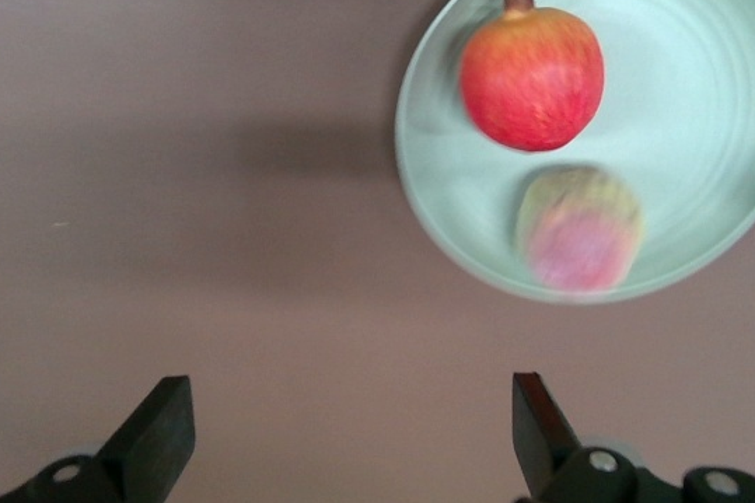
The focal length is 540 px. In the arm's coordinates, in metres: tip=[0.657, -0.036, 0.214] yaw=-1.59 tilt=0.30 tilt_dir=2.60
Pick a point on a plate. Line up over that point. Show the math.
Plate: at (722, 59)
Spot straight below the gripper: (416, 164)
Gap right in the image ≈ 0.173 m
Gap up in the image ≈ 0.068 m
Image right, in the arm's axes = (cos(yaw), sin(yaw)) = (cos(-1.59), sin(-1.59)) = (-0.019, -1.000)
Image up, in the arm's axes = (-sin(yaw), cos(yaw)) = (1.000, -0.019)
Move = gap right · image right + gap up · image up = 0.173 · (-0.019, -1.000) + 0.068 · (1.000, -0.019) = (0.065, -0.174) m
Goal = tip + move = (0.657, -0.036) + (0.065, -0.174) = (0.722, -0.210) m
Distance to move = √(0.065² + (-0.174)²) = 0.186 m
Lined up already (within 0.02 m)? 0.186 ≥ 0.02, so no
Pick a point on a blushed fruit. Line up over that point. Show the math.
Blushed fruit: at (579, 230)
Spot straight below the gripper: (416, 164)
Gap right in the image ≈ 0.095 m
Gap up in the image ≈ -0.018 m
Image right, in the arm's axes = (cos(yaw), sin(yaw)) = (cos(-1.59), sin(-1.59)) = (-0.019, -1.000)
Image up, in the arm's axes = (-sin(yaw), cos(yaw)) = (1.000, -0.019)
Move = gap right · image right + gap up · image up = 0.095 · (-0.019, -1.000) + (-0.018) · (1.000, -0.019) = (-0.020, -0.095) m
Goal = tip + move = (0.657, -0.036) + (-0.020, -0.095) = (0.637, -0.131) m
Distance to move = √((-0.020)² + (-0.095)²) = 0.097 m
Lined up already (within 0.02 m)? 0.097 ≥ 0.02, so no
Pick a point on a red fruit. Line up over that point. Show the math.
Red fruit: at (532, 80)
Spot straight below the gripper: (416, 164)
Gap right in the image ≈ 0.063 m
Gap up in the image ≈ 0.065 m
Image right, in the arm's axes = (cos(yaw), sin(yaw)) = (cos(-1.59), sin(-1.59)) = (-0.019, -1.000)
Image up, in the arm's axes = (-sin(yaw), cos(yaw)) = (1.000, -0.019)
Move = gap right · image right + gap up · image up = 0.063 · (-0.019, -1.000) + 0.065 · (1.000, -0.019) = (0.064, -0.064) m
Goal = tip + move = (0.657, -0.036) + (0.064, -0.064) = (0.721, -0.100) m
Distance to move = √(0.064² + (-0.064)²) = 0.091 m
Lined up already (within 0.02 m)? 0.091 ≥ 0.02, so no
